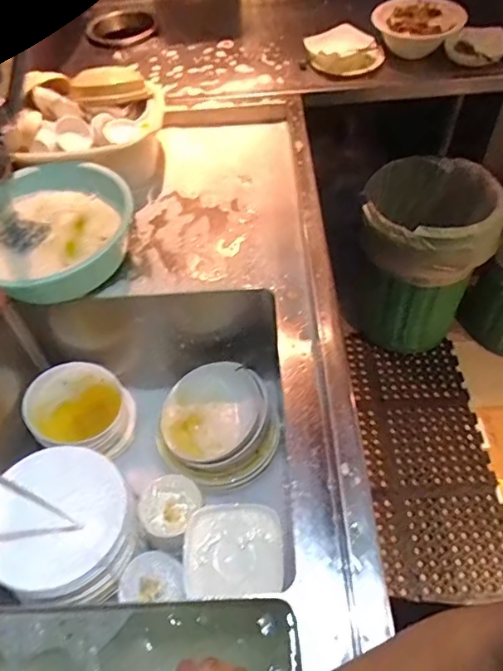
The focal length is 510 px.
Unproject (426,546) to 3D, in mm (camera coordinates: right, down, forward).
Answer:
(488, 588, 1427)

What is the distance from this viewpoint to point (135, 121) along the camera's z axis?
1.074 m

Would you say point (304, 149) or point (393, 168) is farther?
point (393, 168)

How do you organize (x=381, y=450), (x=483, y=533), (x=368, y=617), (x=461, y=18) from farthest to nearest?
(x=381, y=450) > (x=483, y=533) > (x=461, y=18) > (x=368, y=617)

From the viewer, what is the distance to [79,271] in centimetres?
92.3

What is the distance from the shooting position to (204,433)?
1.022 m

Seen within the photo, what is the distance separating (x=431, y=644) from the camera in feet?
1.164

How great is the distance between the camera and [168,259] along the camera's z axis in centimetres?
100.8

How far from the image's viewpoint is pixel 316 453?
756 mm

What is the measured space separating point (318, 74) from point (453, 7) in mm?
361

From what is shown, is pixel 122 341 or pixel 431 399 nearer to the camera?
pixel 122 341

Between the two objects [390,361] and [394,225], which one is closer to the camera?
[394,225]

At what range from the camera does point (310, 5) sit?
1621mm

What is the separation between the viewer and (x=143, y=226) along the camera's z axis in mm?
1066

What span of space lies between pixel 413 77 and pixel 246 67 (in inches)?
18.08

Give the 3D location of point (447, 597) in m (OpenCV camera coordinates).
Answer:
(0.515, 0.687, 1.339)

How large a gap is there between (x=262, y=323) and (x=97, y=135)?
0.503 meters

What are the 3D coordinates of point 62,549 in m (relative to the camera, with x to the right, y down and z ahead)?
(-0.300, 0.340, 0.812)

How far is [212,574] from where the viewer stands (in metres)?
0.796

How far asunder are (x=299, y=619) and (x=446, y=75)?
1.374 metres

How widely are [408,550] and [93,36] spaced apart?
175.7cm

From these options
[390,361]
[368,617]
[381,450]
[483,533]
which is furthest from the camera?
[390,361]

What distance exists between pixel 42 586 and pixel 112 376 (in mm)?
429
